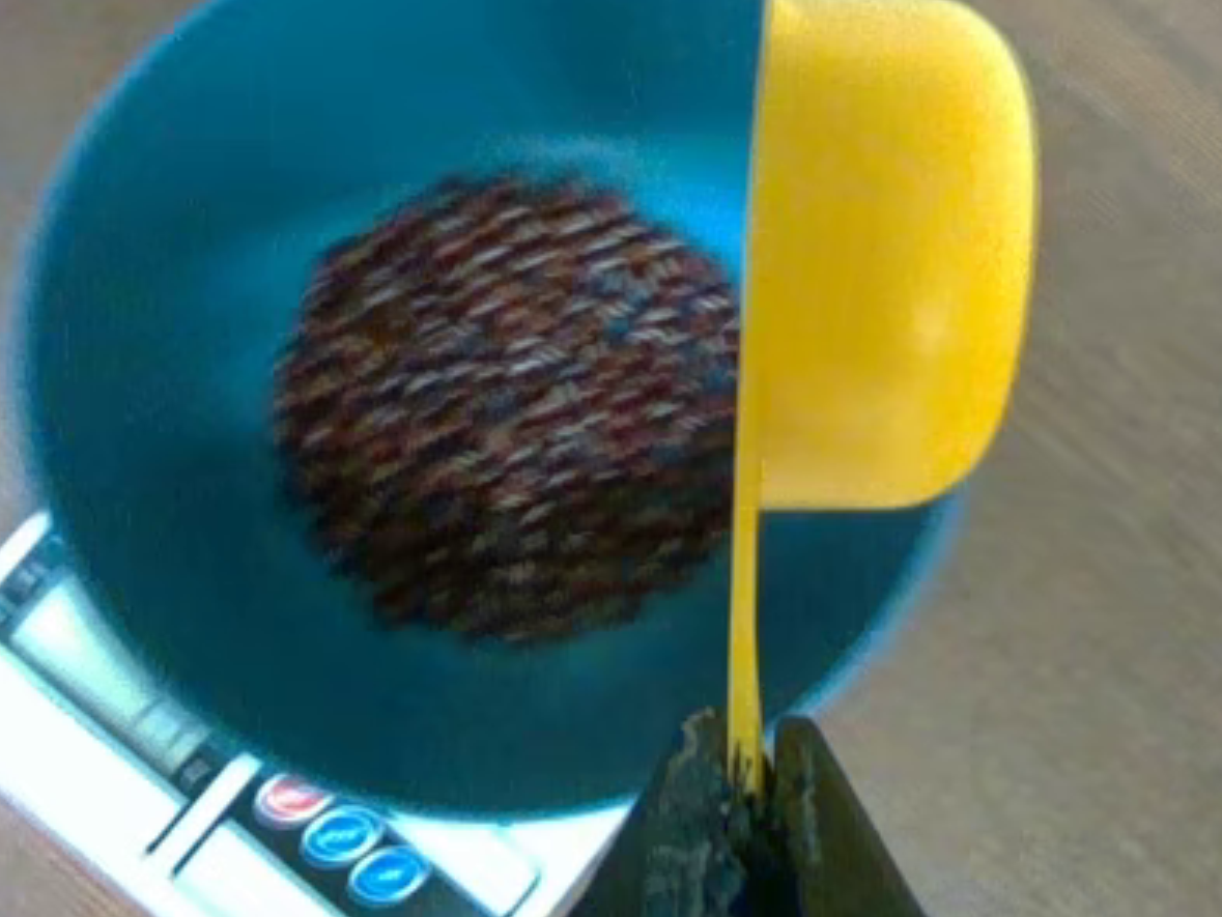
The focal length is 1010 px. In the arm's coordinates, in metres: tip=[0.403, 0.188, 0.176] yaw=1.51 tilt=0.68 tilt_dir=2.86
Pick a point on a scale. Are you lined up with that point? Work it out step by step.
Scale: at (268, 865)
Going straight down, the gripper lands at: (656, 688)
Error right in the picture ≈ -0.085 m
Error up in the picture ≈ -0.042 m
Picture right, in the arm's axes = (cos(yaw), sin(yaw)) = (cos(1.51), sin(1.51)) = (0.061, 0.998)
Picture up, in the arm's axes = (-sin(yaw), cos(yaw)) = (-0.998, 0.061)
Move = error right × picture right + error up × picture up = -0.085 × (0.061, 0.998) + (-0.042) × (-0.998, 0.061) = (0.037, -0.087) m
New position = tip + move = (0.403, 0.188) + (0.037, -0.087) = (0.440, 0.101) m
Distance to move = √(0.037² + (-0.087)²) = 0.095 m
Lined up (within 0.02 m)? 0.095 ≥ 0.02, so no
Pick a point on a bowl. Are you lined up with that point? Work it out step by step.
Bowl: at (471, 38)
Going straight down, the gripper lands at: (656, 688)
Error right in the picture ≈ -0.046 m
Error up in the picture ≈ 0.136 m
Picture right, in the arm's axes = (cos(yaw), sin(yaw)) = (cos(1.51), sin(1.51)) = (0.061, 0.998)
Picture up, in the arm's axes = (-sin(yaw), cos(yaw)) = (-0.998, 0.061)
Move = error right × picture right + error up × picture up = -0.046 × (0.061, 0.998) + 0.136 × (-0.998, 0.061) = (-0.139, -0.038) m
New position = tip + move = (0.403, 0.188) + (-0.139, -0.038) = (0.264, 0.150) m
Distance to move = √((-0.139)² + (-0.038)²) = 0.144 m
Lined up (within 0.02 m)? 0.144 ≥ 0.02, so no
